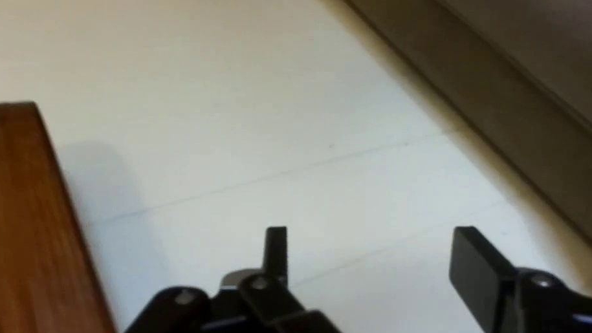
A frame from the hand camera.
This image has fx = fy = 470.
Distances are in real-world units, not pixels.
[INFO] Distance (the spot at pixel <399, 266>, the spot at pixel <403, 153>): 115 mm.
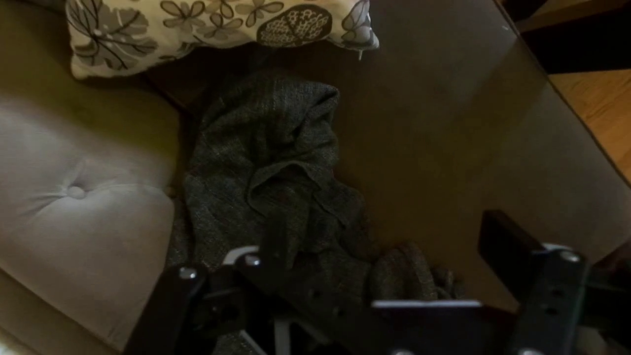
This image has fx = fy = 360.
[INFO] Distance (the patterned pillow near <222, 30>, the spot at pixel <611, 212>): 806 mm.
